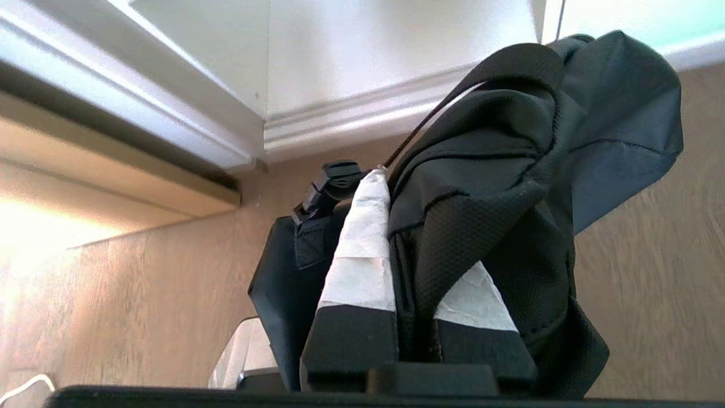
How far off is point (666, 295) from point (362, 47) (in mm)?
909

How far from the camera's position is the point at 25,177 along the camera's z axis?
2.415ft

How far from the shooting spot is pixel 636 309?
0.75 meters

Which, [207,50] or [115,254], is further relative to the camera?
[115,254]

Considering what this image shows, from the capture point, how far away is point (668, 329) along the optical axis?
72.5cm

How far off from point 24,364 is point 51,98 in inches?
44.53

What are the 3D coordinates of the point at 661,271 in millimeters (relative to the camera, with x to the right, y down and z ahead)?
(615, 132, 750)

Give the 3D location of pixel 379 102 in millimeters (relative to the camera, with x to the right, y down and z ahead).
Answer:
(41, -269, 937)

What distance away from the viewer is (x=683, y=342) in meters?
0.71

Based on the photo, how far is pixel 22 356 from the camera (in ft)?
4.22

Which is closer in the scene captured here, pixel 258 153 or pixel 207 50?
pixel 207 50

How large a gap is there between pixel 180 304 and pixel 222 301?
15.3 cm

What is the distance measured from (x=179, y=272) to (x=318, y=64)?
0.74 m

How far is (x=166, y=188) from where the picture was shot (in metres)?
0.86

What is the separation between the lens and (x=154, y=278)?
1138 millimetres

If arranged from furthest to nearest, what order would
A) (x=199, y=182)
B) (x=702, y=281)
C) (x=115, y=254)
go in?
(x=115, y=254)
(x=199, y=182)
(x=702, y=281)

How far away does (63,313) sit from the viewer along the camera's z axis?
1.25 meters

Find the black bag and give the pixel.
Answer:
[509,198]
